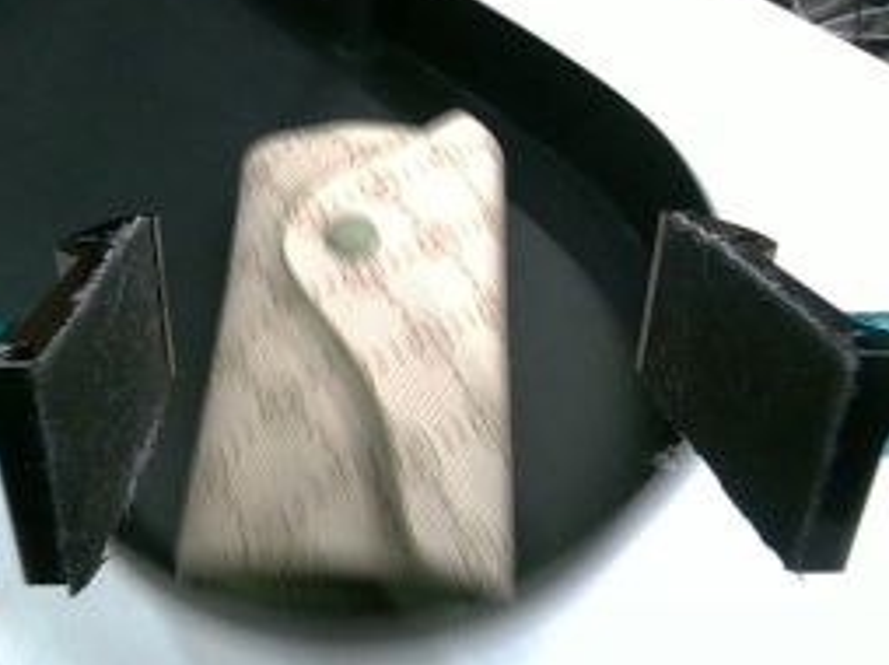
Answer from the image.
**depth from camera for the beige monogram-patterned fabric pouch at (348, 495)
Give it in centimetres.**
12.7 centimetres.

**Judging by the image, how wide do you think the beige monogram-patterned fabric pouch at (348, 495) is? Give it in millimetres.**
56 millimetres.

